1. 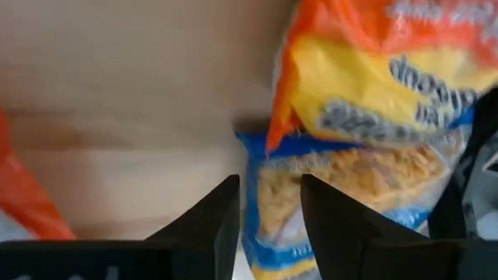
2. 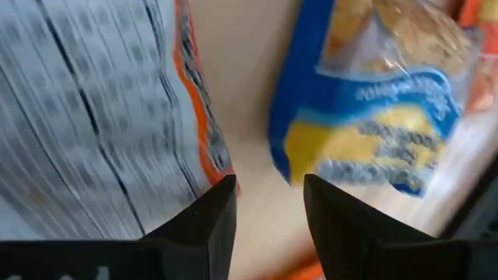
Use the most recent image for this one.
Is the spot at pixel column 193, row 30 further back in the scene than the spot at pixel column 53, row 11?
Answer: yes
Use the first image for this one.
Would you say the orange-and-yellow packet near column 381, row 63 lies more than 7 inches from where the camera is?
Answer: no
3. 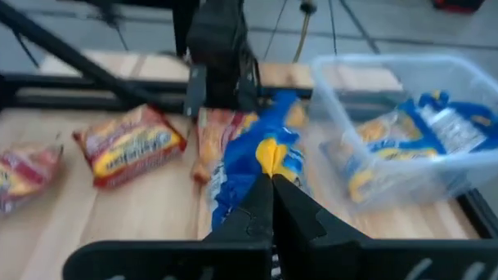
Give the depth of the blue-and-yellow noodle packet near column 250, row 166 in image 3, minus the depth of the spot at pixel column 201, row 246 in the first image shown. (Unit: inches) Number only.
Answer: 2.4
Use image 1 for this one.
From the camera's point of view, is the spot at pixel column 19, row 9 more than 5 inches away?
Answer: no
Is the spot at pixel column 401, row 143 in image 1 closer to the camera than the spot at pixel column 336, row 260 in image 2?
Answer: no
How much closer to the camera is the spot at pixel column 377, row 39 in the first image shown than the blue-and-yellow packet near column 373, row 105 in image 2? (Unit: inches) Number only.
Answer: 1.3
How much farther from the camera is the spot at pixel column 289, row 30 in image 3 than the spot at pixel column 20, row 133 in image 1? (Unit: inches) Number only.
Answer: 99.6
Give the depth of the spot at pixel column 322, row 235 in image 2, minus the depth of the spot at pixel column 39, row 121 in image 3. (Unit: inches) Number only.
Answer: -13.4
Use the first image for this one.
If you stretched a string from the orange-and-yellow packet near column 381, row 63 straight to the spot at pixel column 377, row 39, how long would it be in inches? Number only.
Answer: 0.3
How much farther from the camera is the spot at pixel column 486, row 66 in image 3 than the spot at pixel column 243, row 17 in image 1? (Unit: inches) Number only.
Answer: 92.2
